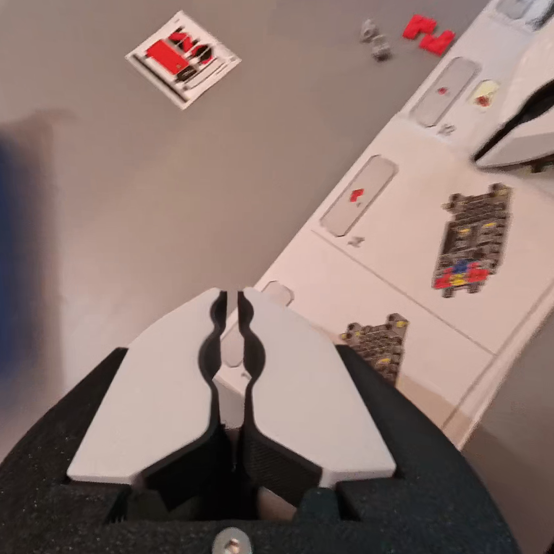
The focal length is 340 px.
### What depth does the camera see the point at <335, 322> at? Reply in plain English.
The point at <335, 322> appears at a camera distance of 7.5 inches.

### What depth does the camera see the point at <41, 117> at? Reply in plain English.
The point at <41, 117> appears at a camera distance of 9.2 inches.

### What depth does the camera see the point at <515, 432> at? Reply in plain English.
The point at <515, 432> appears at a camera distance of 6.9 inches.

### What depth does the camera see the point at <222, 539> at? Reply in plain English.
The point at <222, 539> appears at a camera distance of 1.8 inches.

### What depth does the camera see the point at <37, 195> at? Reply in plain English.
The point at <37, 195> appears at a camera distance of 8.4 inches.

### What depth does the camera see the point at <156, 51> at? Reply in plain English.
The point at <156, 51> appears at a camera distance of 9.9 inches.

